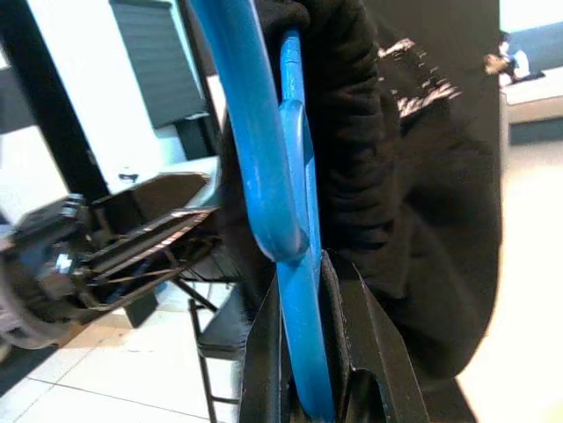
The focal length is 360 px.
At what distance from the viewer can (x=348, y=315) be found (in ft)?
0.246

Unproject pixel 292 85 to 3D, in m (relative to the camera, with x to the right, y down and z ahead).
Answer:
(0.002, -0.030, 0.089)

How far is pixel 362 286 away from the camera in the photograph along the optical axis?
8.2 cm

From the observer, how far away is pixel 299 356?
0.064m

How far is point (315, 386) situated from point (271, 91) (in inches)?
2.07

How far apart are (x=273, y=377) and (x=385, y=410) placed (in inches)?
1.07

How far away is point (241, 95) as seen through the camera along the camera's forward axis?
5.6cm

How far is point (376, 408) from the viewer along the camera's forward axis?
0.065 meters

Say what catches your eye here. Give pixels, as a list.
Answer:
- blue plastic hanger [256, 159]

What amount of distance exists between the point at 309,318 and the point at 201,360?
39.76 inches

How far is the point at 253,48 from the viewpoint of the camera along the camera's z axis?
57 millimetres

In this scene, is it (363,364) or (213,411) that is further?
(213,411)

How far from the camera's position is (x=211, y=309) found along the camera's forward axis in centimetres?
98.4

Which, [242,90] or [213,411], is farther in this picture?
[213,411]

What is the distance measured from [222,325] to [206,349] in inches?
2.83

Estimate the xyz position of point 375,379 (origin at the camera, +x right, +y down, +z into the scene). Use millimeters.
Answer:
(17, 32, 64)

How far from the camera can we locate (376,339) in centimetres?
7.0
